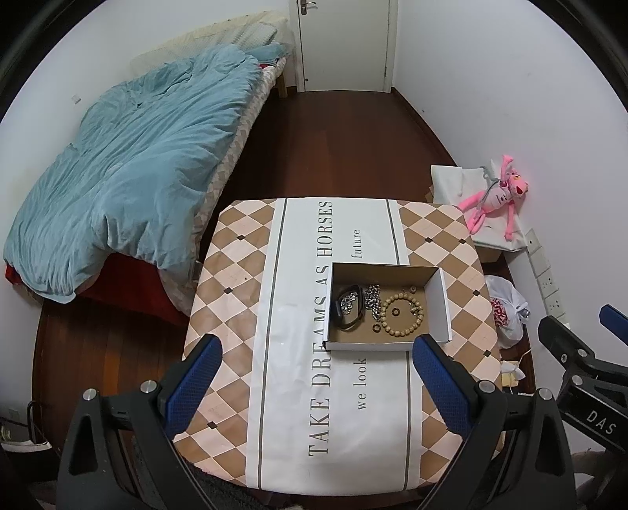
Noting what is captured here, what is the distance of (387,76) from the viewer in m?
1.716

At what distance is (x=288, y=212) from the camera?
0.501 metres

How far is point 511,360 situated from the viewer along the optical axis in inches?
26.08

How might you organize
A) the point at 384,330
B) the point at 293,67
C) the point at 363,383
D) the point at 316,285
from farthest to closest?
1. the point at 293,67
2. the point at 316,285
3. the point at 384,330
4. the point at 363,383

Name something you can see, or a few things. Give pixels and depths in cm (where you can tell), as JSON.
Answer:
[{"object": "open cardboard box", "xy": [442, 302], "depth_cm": 32.3}, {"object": "wooden bead bracelet", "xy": [402, 314]}, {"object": "metal chain", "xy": [373, 300]}, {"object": "tabletop", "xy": [236, 275], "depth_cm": 43.0}, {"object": "dark band", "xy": [347, 306]}]

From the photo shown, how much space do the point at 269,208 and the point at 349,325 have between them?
0.996 feet

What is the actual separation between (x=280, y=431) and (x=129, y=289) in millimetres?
543

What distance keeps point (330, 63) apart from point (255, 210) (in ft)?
6.876

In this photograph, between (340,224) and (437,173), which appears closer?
(340,224)

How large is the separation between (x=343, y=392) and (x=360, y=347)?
8.0 cm

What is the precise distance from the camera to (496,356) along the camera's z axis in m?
0.323

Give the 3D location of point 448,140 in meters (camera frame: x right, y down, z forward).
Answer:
(0.811, -0.775, 1.162)

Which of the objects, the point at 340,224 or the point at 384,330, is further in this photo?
the point at 340,224

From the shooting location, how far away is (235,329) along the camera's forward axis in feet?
1.242

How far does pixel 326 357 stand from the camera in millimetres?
353

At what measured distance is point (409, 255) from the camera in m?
0.436

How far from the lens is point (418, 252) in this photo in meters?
0.439

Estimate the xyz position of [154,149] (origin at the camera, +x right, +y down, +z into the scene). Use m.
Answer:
(-0.380, -0.278, 0.425)
